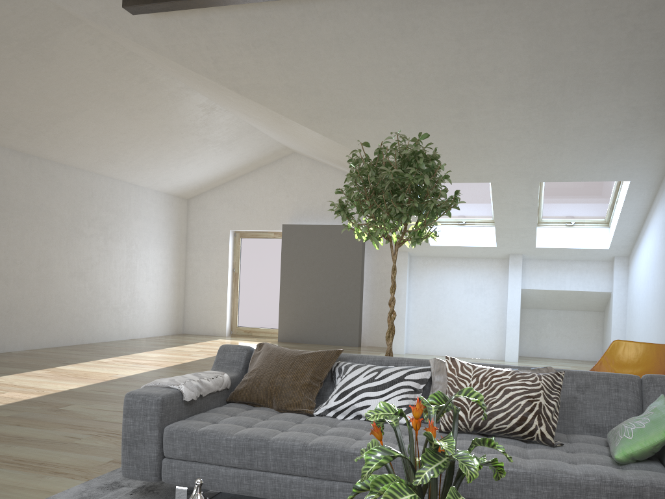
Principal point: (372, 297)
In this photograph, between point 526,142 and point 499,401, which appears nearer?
point 499,401

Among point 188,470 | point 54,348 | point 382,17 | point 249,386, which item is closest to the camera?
point 188,470

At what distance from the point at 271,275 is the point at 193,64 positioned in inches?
234

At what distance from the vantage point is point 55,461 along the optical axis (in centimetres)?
328

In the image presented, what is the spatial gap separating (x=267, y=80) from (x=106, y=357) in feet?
14.1

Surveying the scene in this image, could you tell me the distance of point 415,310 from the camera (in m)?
9.77

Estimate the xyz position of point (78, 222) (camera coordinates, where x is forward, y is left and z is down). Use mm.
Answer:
(9059, 4613, -1175)

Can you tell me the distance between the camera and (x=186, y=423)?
2594mm

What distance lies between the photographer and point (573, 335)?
9.89 meters

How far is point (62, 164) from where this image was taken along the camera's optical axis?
28.5 feet

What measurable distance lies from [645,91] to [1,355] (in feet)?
26.9

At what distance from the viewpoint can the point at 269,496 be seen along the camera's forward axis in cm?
244

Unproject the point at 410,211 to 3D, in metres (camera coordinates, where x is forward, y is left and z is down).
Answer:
(3.27, -0.21, -0.49)

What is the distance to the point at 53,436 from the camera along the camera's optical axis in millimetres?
3806

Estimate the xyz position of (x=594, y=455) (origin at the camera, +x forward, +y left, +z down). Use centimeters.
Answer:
(234, -90, 64)

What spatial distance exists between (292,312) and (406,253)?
2.66m

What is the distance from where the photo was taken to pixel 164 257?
1121 cm

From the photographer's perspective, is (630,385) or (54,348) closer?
(630,385)

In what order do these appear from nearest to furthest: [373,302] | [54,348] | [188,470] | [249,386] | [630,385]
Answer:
[188,470]
[630,385]
[249,386]
[54,348]
[373,302]

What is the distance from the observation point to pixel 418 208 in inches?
129

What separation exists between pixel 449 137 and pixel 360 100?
1124 mm

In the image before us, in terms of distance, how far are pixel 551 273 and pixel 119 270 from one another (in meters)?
7.28

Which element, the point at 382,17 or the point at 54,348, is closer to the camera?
the point at 382,17
